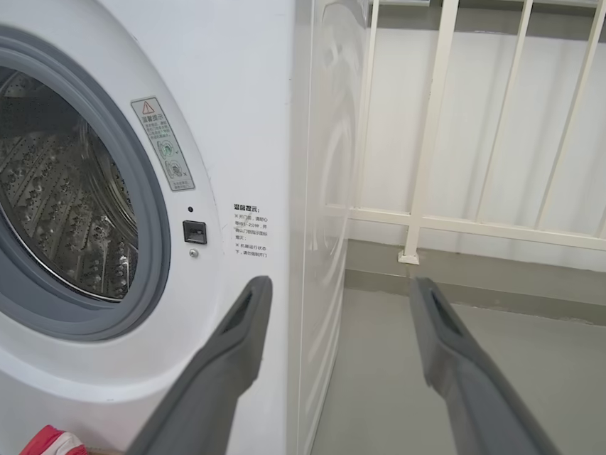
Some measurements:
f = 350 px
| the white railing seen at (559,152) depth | 1002 mm |
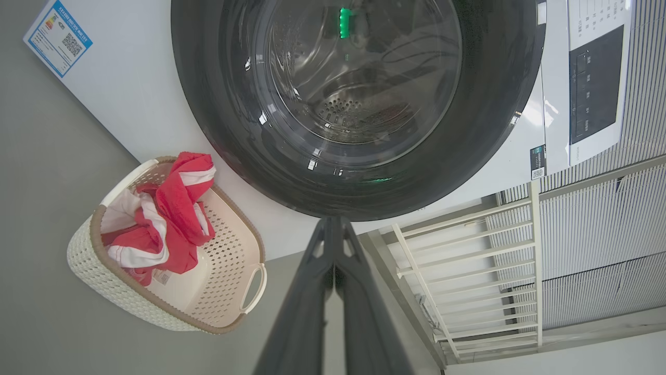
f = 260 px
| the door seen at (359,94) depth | 422 mm |
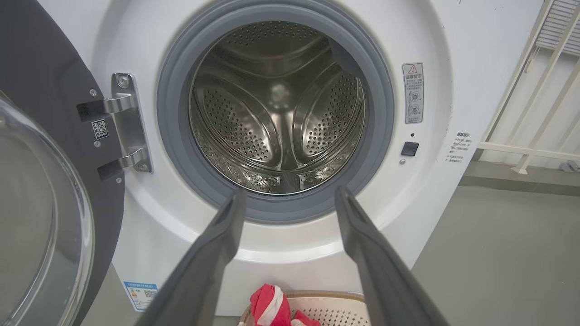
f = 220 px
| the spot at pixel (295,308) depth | 470 mm |
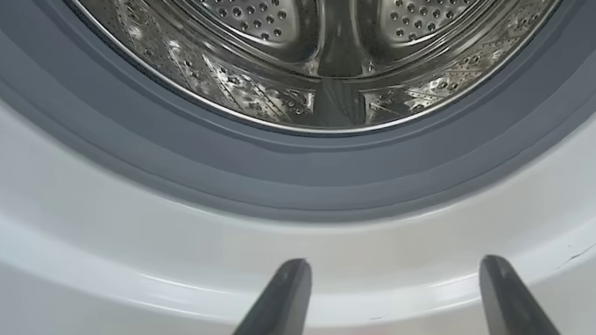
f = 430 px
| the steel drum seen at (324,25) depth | 561 mm |
